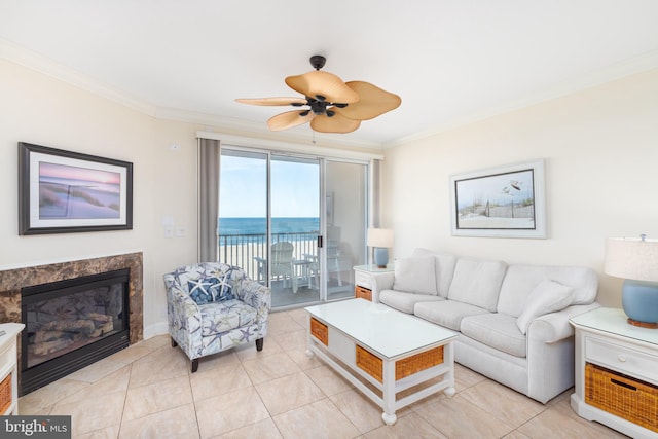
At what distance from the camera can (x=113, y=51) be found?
7.28ft

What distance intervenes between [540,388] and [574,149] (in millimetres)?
2089

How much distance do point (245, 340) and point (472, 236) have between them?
283 centimetres

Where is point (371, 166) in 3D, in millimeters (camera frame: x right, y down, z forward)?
(713, -894, 4867)

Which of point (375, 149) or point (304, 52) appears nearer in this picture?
point (304, 52)

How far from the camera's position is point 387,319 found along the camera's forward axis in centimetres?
259

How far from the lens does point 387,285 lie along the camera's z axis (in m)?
3.68

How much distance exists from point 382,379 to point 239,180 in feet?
9.78

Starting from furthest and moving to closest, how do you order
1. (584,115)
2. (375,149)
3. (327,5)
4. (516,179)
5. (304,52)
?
1. (375,149)
2. (516,179)
3. (584,115)
4. (304,52)
5. (327,5)

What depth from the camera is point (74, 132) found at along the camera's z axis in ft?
8.58

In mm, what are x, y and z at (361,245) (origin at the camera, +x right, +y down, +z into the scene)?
(558, 443, 5016)

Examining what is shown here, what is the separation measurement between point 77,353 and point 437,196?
14.0ft

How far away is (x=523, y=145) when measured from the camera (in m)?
3.04

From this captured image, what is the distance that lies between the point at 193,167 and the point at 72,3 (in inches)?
76.0

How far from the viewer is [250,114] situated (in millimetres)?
3527

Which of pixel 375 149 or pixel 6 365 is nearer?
pixel 6 365

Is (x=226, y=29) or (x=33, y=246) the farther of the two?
(x=33, y=246)

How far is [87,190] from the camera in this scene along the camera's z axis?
8.88 feet

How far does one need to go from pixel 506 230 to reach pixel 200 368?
11.1ft

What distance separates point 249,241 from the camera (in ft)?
13.3

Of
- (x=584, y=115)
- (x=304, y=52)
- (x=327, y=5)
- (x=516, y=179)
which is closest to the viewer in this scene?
(x=327, y=5)

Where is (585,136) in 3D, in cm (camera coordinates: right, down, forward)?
(231, -75, 262)

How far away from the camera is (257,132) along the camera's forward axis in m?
3.94
